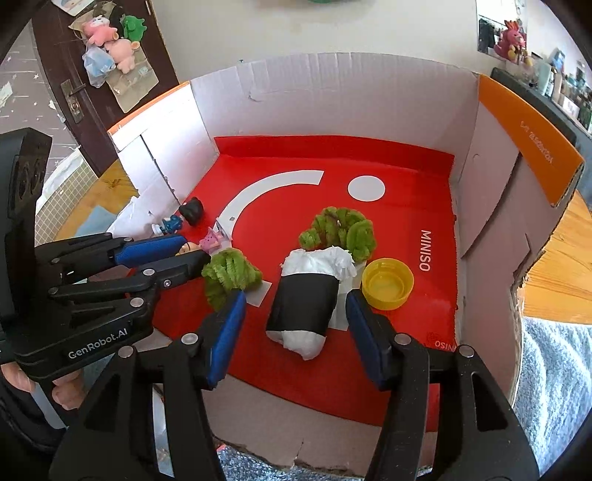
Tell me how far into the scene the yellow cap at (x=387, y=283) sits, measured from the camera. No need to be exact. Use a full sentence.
The yellow cap at (x=387, y=283) is at a depth of 12cm.
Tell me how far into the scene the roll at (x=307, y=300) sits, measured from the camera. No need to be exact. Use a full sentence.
The roll at (x=307, y=300) is at a depth of 11cm.
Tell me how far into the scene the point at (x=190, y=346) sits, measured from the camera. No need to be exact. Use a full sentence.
The point at (x=190, y=346) is at a depth of 7cm.
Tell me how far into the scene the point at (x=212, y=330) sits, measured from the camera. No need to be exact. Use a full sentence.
The point at (x=212, y=330) is at a depth of 8cm.
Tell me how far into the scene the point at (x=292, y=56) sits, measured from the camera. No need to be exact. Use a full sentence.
The point at (x=292, y=56) is at a depth of 15cm.
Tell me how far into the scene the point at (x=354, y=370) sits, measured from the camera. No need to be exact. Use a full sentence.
The point at (x=354, y=370) is at a depth of 10cm.
